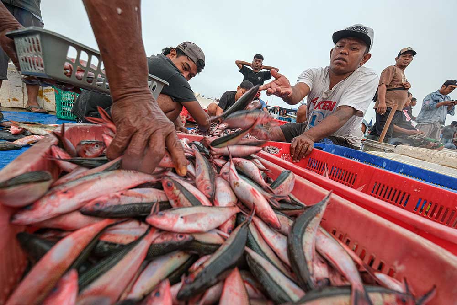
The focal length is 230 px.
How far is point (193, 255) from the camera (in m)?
0.531
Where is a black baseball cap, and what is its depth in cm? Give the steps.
Position in the image: (356, 34)
Edges: (333, 33), (374, 35)
Size in the image = sqrt((374 - 333)^2 + (35 - 33)^2) = 41 px
True size: about 21.1 cm
Distance = focal length * true size / size in the image = 230 * 21.1 / 41 = 118.4 cm
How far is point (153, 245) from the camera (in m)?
0.498
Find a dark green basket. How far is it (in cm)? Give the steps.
Position in the image: (65, 104)
Edges: (62, 90), (67, 119)
Size in the image = sqrt((67 - 62)^2 + (119 - 90)^2) = 29 px
True size: about 25.3 cm
Distance = focal length * true size / size in the image = 230 * 25.3 / 29 = 200.7 cm
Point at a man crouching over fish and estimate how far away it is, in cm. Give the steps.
Position in the image: (170, 94)
Edges: (72, 112), (203, 68)
Size in the image = sqrt((203 - 72)^2 + (112 - 68)^2) = 138 px
True size: about 84.3 cm
Distance = focal length * true size / size in the image = 230 * 84.3 / 138 = 140.5 cm
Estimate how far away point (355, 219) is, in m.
0.570
